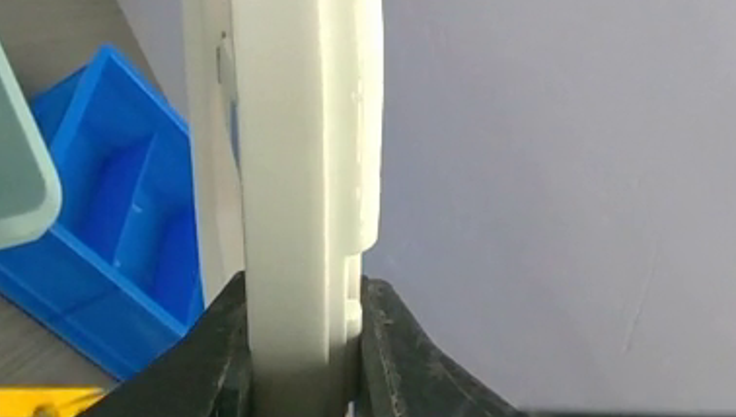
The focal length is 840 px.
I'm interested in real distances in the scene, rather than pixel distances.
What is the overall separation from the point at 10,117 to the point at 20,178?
34mm

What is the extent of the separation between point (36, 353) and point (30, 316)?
2.7 centimetres

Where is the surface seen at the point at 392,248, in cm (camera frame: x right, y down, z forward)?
(2.4, 4.1, 87.9)

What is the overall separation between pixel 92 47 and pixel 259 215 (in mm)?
759

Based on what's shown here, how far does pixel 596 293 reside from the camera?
0.831 m

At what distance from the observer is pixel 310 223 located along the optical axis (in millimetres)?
98

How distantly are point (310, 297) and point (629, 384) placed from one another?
2.643ft

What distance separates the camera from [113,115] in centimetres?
70.0

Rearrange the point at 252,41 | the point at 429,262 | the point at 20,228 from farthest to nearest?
the point at 429,262, the point at 20,228, the point at 252,41

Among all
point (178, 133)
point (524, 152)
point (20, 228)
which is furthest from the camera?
point (524, 152)

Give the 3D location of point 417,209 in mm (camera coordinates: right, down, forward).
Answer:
(49, 1, 861)

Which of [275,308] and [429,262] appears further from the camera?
[429,262]

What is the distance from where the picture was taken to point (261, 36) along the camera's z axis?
90 mm

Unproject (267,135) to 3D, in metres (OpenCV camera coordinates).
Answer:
(-0.011, -0.008, 0.093)

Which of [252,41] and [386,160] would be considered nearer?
[252,41]

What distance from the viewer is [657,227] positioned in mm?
800

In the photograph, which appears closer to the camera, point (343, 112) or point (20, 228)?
point (343, 112)

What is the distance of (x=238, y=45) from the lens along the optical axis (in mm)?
90

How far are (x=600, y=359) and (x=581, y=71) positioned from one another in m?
0.284

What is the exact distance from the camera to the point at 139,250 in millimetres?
723

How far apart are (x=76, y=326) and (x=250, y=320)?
0.550 m

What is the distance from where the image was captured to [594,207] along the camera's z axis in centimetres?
81.1

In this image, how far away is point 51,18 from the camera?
75.8 cm
